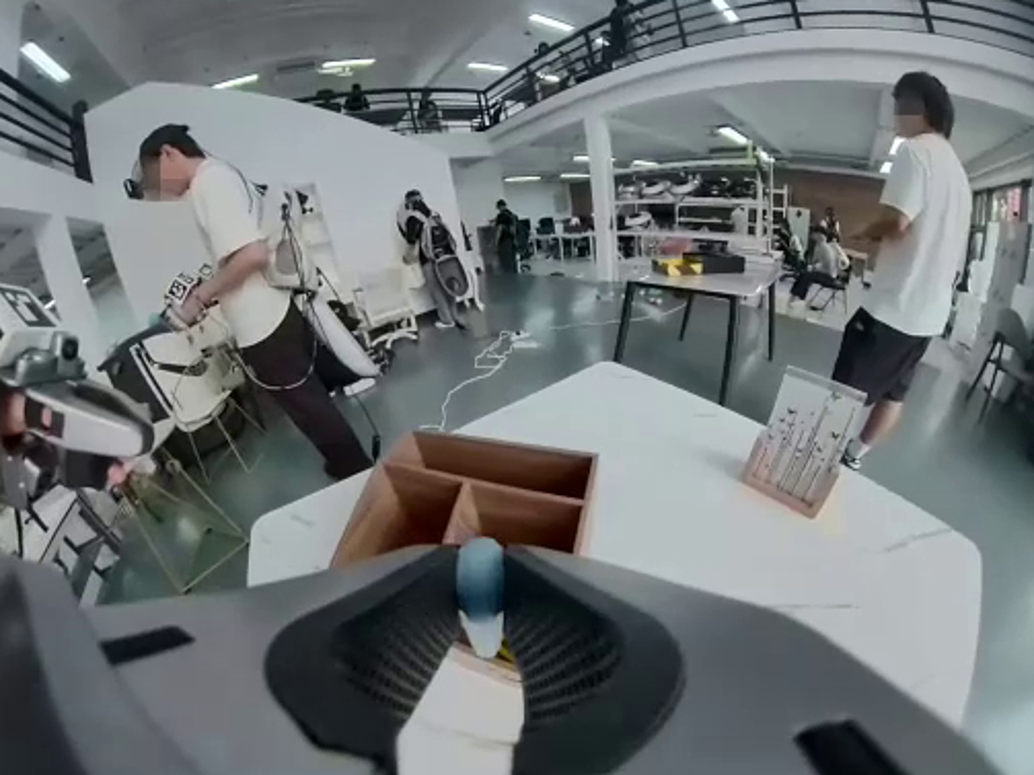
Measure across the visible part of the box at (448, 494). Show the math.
Real size ≈ 21.0 cm
Opposite edges: (361, 500), (591, 486)
Size in the image = √((591 - 361)² + (500 - 486)²) = 230 px
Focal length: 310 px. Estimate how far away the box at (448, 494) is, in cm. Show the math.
Distance = focal length × real size / size in the image = 310 × 21.0 / 230 = 28.3 cm
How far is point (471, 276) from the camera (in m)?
3.355
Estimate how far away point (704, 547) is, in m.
0.259
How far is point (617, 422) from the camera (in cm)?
45.5
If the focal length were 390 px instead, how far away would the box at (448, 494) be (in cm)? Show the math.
Distance = focal length × real size / size in the image = 390 × 21.0 / 230 = 35.6 cm
